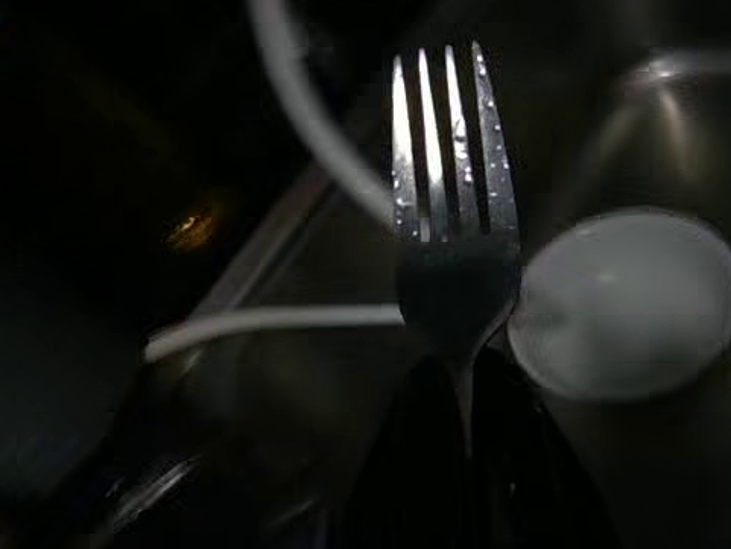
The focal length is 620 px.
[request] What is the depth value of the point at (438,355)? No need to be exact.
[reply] about 102 millimeters
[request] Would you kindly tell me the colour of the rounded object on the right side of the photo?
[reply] The rounded object on the right is white, looking greyish in the dim light.
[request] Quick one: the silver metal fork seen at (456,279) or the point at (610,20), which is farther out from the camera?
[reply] the point at (610,20)
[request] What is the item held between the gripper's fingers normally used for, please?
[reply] Picking up and eating food
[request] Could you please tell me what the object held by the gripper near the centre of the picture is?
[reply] It is a metal fork.
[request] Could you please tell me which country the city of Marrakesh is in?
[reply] Morocco
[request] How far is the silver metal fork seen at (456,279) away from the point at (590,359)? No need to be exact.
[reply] about 338 millimeters
